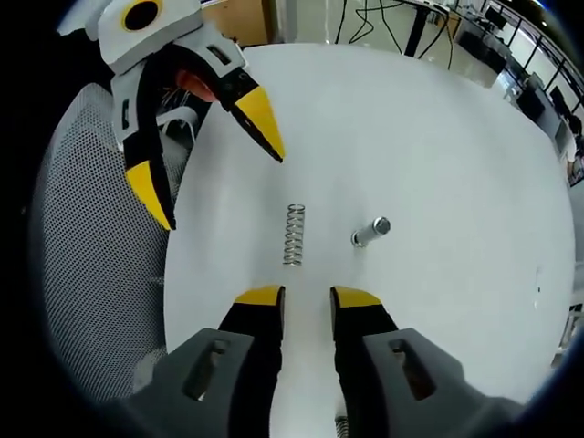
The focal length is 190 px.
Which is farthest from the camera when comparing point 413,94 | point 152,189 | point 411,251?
point 413,94

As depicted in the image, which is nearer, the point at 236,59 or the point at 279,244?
the point at 236,59

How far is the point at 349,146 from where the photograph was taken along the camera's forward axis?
205mm

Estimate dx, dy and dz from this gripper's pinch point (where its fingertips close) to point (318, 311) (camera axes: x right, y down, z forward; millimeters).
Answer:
(13, 24, 23)

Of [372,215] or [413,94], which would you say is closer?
[372,215]

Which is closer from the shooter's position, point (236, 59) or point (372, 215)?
point (236, 59)

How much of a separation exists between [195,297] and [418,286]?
21.4 cm

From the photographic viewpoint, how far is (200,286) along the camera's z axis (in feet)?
0.52

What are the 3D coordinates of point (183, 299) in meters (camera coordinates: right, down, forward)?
(-0.113, 0.087, 0.151)

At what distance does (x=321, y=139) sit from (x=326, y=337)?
7.99 inches

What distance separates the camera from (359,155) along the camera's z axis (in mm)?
201

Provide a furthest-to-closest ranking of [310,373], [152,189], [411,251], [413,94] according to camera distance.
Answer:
[413,94], [411,251], [310,373], [152,189]

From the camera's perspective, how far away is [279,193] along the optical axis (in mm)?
187

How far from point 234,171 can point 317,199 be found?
9.4cm

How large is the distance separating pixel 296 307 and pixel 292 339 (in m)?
0.03

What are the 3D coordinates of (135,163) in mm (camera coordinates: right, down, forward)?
(-99, -29, 83)

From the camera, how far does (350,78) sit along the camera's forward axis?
254 mm

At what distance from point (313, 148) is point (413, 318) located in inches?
8.13

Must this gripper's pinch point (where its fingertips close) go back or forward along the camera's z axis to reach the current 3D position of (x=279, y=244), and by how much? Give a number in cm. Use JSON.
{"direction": "forward", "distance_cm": 4.5}

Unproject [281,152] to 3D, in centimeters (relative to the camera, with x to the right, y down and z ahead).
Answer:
(-1.0, -3.5, 11.2)

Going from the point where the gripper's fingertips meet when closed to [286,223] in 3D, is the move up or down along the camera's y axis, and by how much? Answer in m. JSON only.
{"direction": "up", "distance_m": 0.051}

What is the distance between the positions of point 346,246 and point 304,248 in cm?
3.8

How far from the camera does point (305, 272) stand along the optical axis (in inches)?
6.34

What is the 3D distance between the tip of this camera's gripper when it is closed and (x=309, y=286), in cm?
3.1

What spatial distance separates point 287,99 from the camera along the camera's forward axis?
23.7cm

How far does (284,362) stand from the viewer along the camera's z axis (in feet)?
0.43

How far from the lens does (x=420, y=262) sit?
159mm
